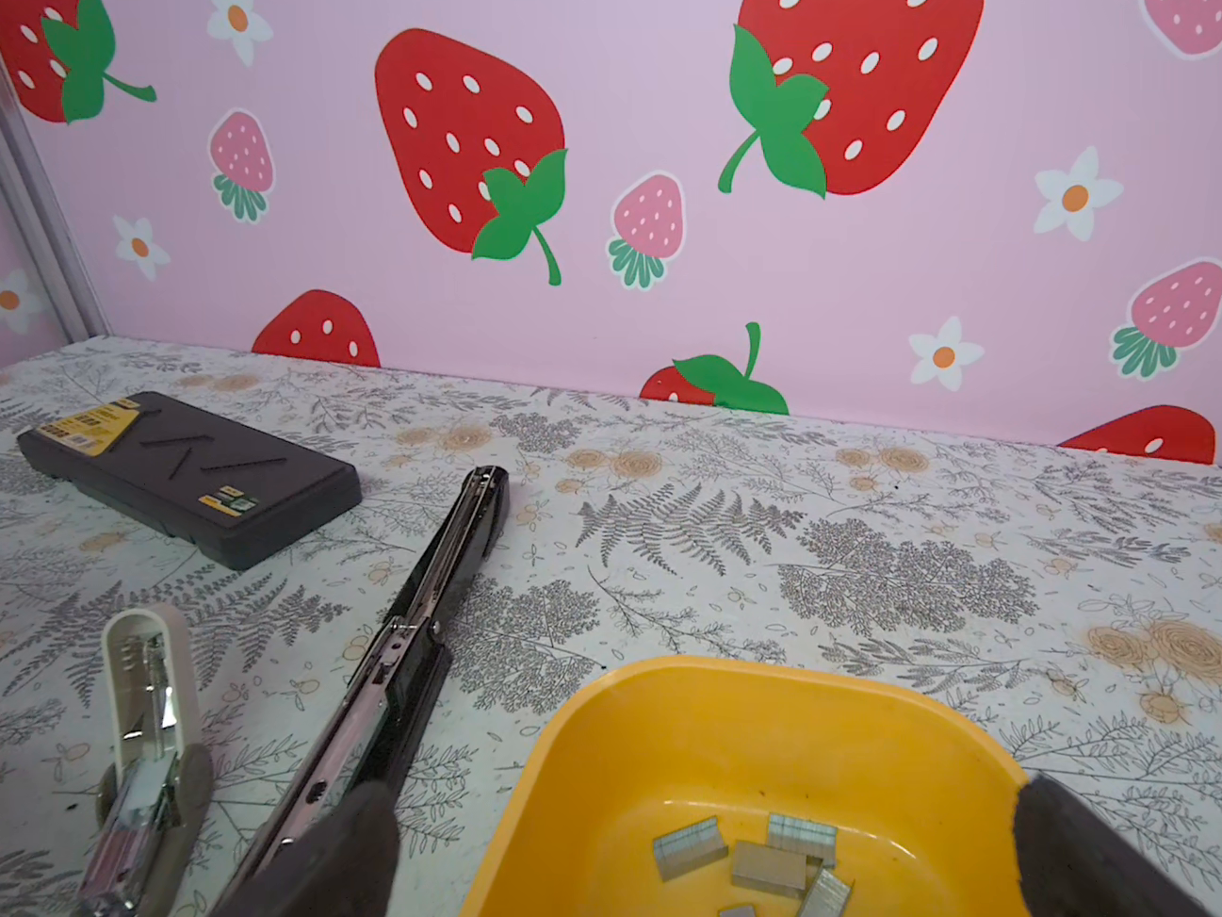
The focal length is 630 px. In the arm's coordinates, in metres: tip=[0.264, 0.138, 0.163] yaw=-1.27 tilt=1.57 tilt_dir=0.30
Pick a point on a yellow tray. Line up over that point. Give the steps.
Yellow tray: at (754, 683)
Spot straight below the gripper: below the picture
Gap right in the picture ≈ 0.022 m
Gap up in the picture ≈ 0.116 m
Picture right, in the arm's axes = (cos(yaw), sin(yaw)) = (cos(-1.27), sin(-1.27)) = (0.296, -0.955)
Picture up, in the arm's axes = (-sin(yaw), cos(yaw)) = (0.955, 0.296)
Move = gap right · picture right + gap up · picture up = 0.022 · (0.296, -0.955) + 0.116 · (0.955, 0.296) = (0.117, 0.013) m
Goal = tip + move = (0.264, 0.138) + (0.117, 0.013) = (0.381, 0.151) m
Length of the move = √(0.117² + 0.013²) = 0.118 m
Lined up before the move (within 0.02 m)? 0.118 ≥ 0.02, so no
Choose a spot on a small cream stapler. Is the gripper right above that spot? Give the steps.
Small cream stapler: at (137, 770)
Spot straight below the gripper: below the picture
Gap right in the picture ≈ -0.216 m
Gap up in the picture ≈ 0.107 m
Picture right, in the arm's axes = (cos(yaw), sin(yaw)) = (cos(-1.27), sin(-1.27)) = (0.296, -0.955)
Picture up, in the arm's axes = (-sin(yaw), cos(yaw)) = (0.955, 0.296)
Move = gap right · picture right + gap up · picture up = -0.216 · (0.296, -0.955) + 0.107 · (0.955, 0.296) = (0.038, 0.238) m
Goal = tip + move = (0.264, 0.138) + (0.038, 0.238) = (0.302, 0.376) m
Length of the move = √(0.038² + 0.238²) = 0.241 m
Lined up (within 0.02 m)? 0.241 ≥ 0.02, so no
